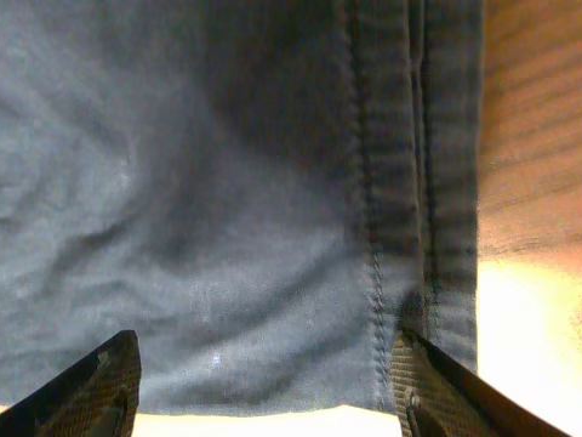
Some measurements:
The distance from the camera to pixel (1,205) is 12.7 cm.
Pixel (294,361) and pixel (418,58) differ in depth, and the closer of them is pixel (418,58).
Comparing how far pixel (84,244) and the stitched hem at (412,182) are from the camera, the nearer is the stitched hem at (412,182).
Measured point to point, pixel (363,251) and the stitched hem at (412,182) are 2.3 cm apart.
